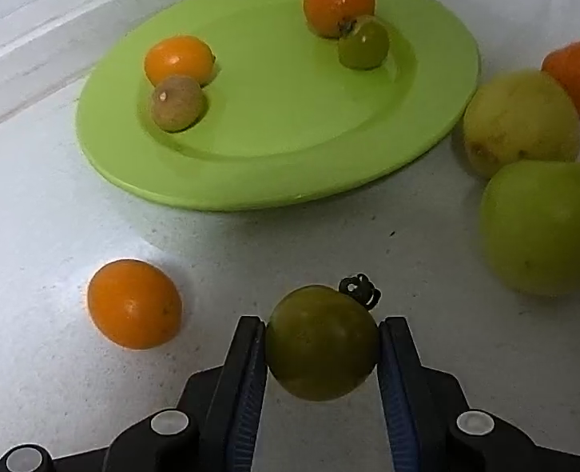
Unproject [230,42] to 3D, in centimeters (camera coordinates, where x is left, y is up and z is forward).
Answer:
(3.9, 12.1, 29.0)

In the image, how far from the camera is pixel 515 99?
0.548 feet

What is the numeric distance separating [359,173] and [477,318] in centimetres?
7.1

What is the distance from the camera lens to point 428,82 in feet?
0.74

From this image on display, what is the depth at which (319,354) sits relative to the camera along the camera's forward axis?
108mm

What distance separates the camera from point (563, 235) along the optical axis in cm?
13.3

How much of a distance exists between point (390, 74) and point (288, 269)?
12.7 cm

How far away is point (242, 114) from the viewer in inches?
9.64

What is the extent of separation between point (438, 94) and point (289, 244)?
0.10 metres

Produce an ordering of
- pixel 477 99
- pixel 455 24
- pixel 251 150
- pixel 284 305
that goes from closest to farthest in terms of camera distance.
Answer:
1. pixel 284 305
2. pixel 477 99
3. pixel 251 150
4. pixel 455 24

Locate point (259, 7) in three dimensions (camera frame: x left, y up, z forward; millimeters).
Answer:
(22, 153, 305)

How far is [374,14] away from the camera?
0.911 ft

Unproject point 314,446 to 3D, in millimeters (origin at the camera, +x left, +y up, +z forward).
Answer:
(-7, -66, 145)

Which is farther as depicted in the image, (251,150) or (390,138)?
(251,150)

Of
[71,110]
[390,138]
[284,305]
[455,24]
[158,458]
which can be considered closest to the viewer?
[158,458]

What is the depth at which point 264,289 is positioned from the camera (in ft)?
0.60

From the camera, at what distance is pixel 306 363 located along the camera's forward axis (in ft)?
0.36

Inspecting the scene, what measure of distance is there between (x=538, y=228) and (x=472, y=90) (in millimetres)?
97

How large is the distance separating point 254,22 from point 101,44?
10.9 centimetres

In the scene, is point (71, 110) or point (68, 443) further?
point (71, 110)

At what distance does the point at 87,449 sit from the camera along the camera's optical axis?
15.2 cm

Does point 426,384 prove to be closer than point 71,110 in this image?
Yes

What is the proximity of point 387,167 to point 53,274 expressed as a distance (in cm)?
15.3
